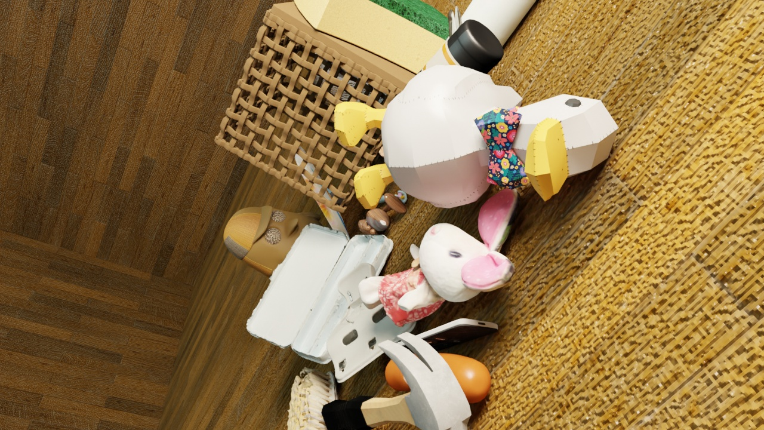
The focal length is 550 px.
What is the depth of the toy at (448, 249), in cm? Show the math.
Edges: (359, 292), (514, 213)
Actual size ≈ 17.8 cm
Apparent size = √((514 - 359)² + (292 - 213)²) = 174 px
Depth = focal length · actual size / apparent size = 550 · 17.8 / 174 = 56.3 cm
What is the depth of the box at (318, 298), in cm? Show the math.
Edges: (381, 235), (310, 360)
Actual size ≈ 21.6 cm
Apparent size = √((381 - 310)² + (360 - 235)²) = 144 px
Depth = focal length · actual size / apparent size = 550 · 21.6 / 144 = 82.5 cm
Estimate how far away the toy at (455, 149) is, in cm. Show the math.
Edges: (340, 144), (612, 118)
Actual size ≈ 27.0 cm
Apparent size = √((612 - 340)² + (144 - 118)²) = 273 px
Depth = focal length · actual size / apparent size = 550 · 27.0 / 273 = 54.4 cm
